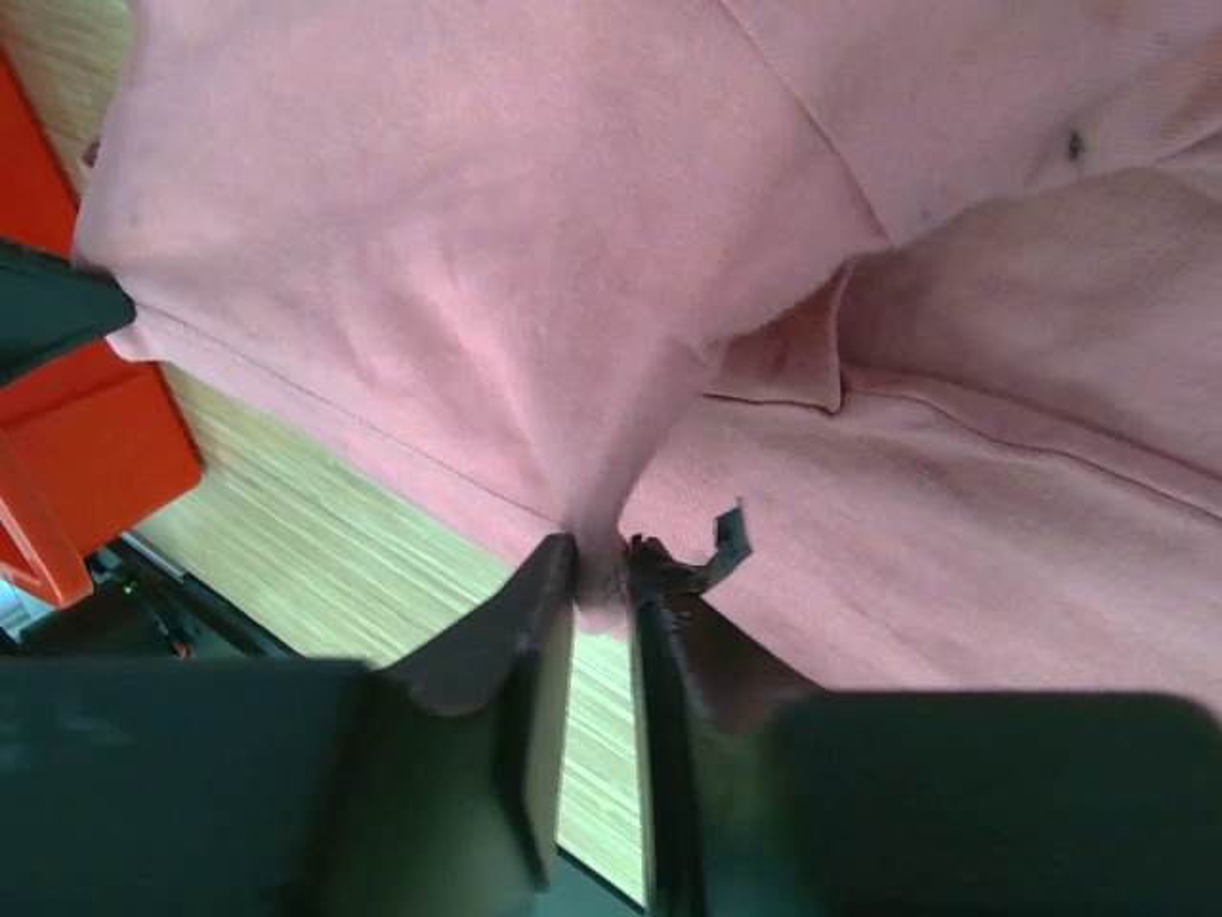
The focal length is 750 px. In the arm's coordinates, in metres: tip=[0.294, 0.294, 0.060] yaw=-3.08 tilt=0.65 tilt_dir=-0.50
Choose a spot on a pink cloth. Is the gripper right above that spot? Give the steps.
Pink cloth: pixel (596, 268)
Where the gripper would land: (700, 454)
Offset right in the image ≈ -0.015 m
Offset up in the image ≈ 0.049 m
Image right, in the arm's axes = (cos(yaw), sin(yaw)) = (cos(-3.08), sin(-3.08)) = (-0.998, -0.062)
Image up, in the arm's axes = (-sin(yaw), cos(yaw)) = (0.062, -0.998)
Move = offset right × image right + offset up × image up = -0.015 × (-0.998, -0.062) + 0.049 × (0.062, -0.998) = (0.018, -0.048) m
Target = tip + move = (0.294, 0.294) + (0.018, -0.048) = (0.312, 0.246) m
Distance to move = √(0.018² + (-0.048)²) = 0.051 m
Lined up (within 0.02 m)? 0.051 ≥ 0.02, so no
